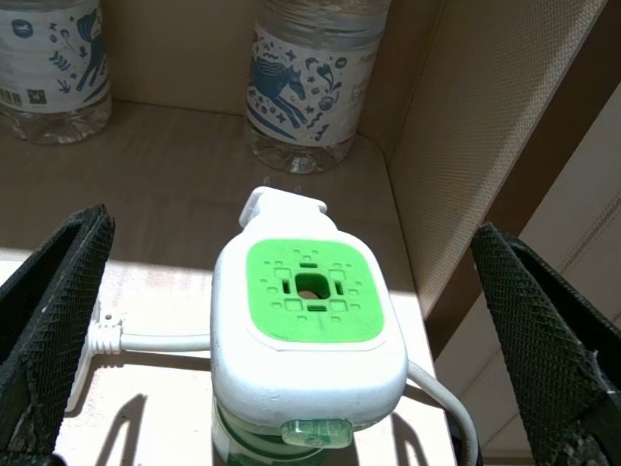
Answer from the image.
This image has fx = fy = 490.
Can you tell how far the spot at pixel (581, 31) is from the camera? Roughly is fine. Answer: 0.15 m
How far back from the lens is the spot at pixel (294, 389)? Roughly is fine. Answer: 0.11 m
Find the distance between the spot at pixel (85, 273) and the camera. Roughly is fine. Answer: 0.09 m
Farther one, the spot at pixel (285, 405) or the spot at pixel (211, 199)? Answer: The spot at pixel (211, 199)
